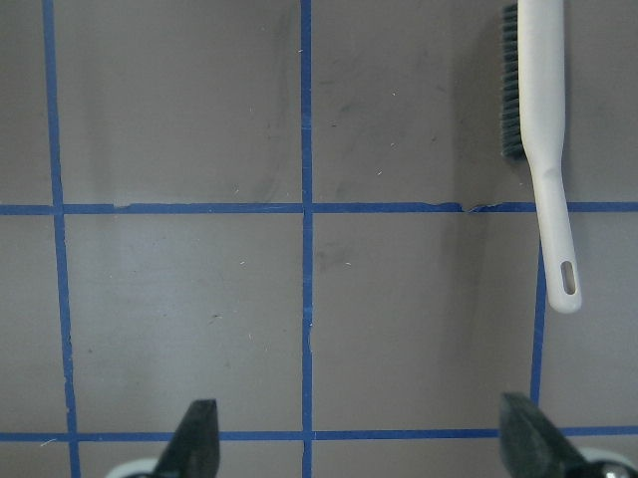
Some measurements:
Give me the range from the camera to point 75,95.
Its depth is about 44 centimetres.
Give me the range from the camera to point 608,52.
Its depth is about 44 centimetres.
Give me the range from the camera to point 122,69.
Its depth is about 44 centimetres.
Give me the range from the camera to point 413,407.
Its depth is about 48 centimetres.
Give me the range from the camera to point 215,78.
Its depth is about 44 centimetres.
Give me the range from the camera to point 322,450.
Its depth is about 49 centimetres.
